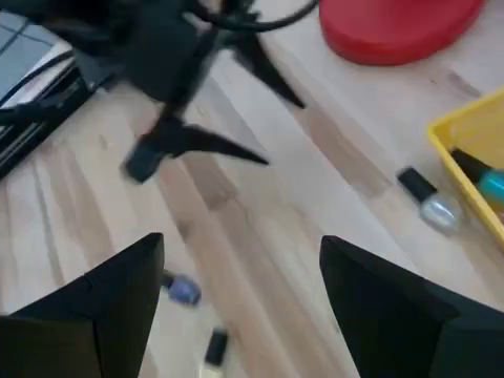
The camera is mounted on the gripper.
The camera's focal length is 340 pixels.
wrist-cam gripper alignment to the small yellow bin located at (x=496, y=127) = right by 209 millimeters, then up by 10 millimeters
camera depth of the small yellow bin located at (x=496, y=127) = 262 millimeters
